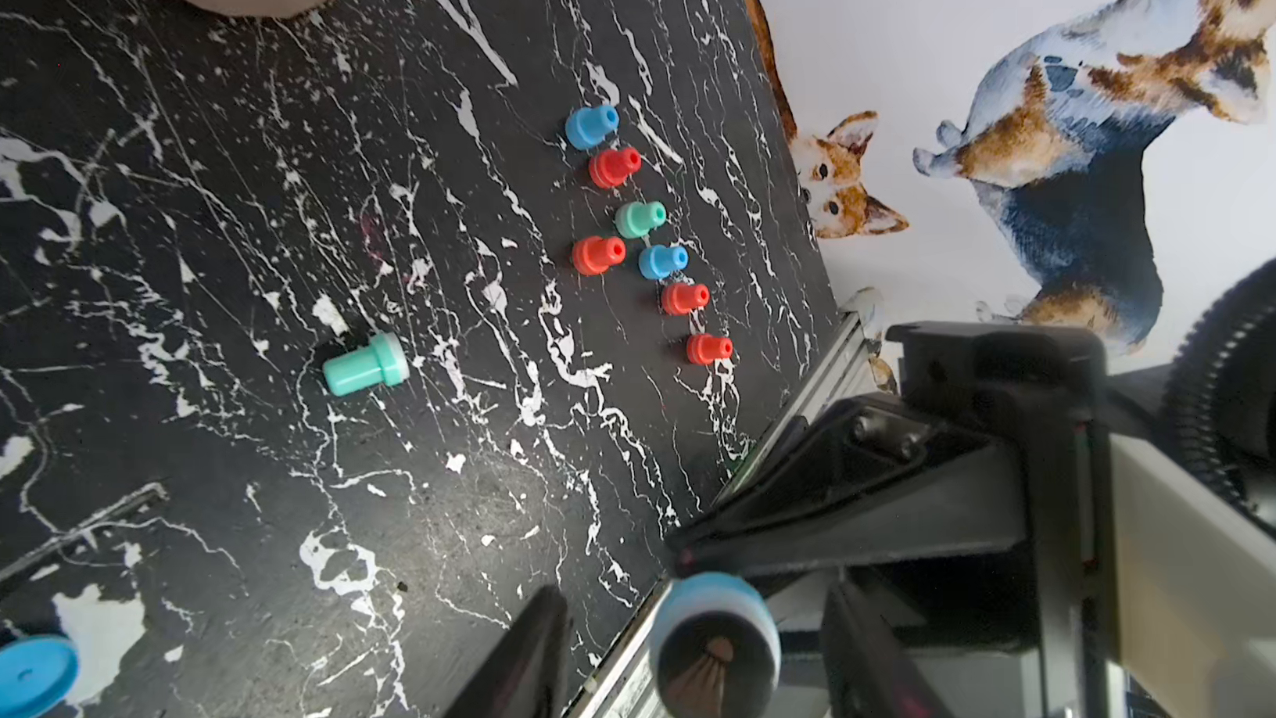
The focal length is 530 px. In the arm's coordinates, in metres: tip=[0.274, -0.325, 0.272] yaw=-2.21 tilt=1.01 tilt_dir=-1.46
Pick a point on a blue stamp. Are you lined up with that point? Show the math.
Blue stamp: pixel (715, 656)
Spot straight below the gripper: (307, 480)
Error right in the picture ≈ 0.014 m
Error up in the picture ≈ -0.013 m
Picture right, in the arm's axes = (cos(yaw), sin(yaw)) = (cos(-2.21), sin(-2.21)) = (-0.597, -0.803)
Picture up, in the arm's axes = (-sin(yaw), cos(yaw)) = (0.803, -0.597)
Move = error right * picture right + error up * picture up = 0.014 * (-0.597, -0.803) + (-0.013) * (0.803, -0.597) = (-0.019, -0.003) m
Target = tip + move = (0.274, -0.325) + (-0.019, -0.003) = (0.255, -0.328) m
Length of the move = sqrt((-0.019)^2 + (-0.003)^2) = 0.019 m
Lined up (within 0.02 m)? 0.019 < 0.02, so yes
